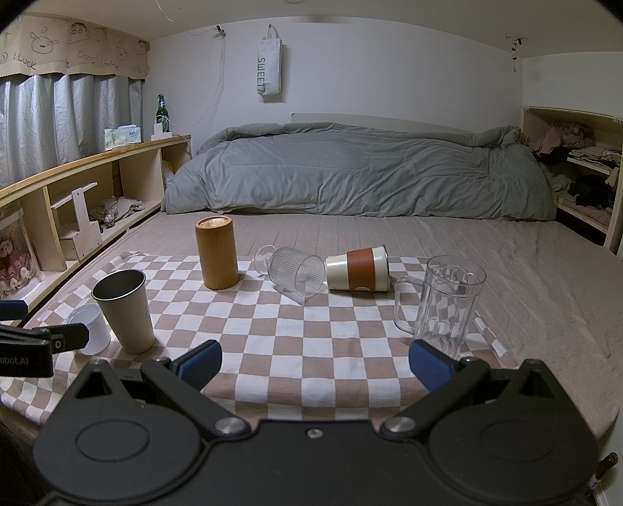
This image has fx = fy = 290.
How far into the scene is point [355, 411], counting from the camera in millimeters? Just the number. Answer: 307
Tell me if point [448, 126] is nearer to the camera than 620 mm. Answer: No.
Farther one, point [92, 234] or point [216, 178]? Answer: point [216, 178]
What's the difference between how far point [233, 39] is and how far point [223, 241] is from the camera in millimeters? Just the number. Answer: 620
How far off is point [498, 101] from whoever took this picture in millimeters? Just the number. Answer: 1211
What's the as-the-crow-flies distance from point [448, 126] to point [498, 101] in millimeters? Just the number. Answer: 396
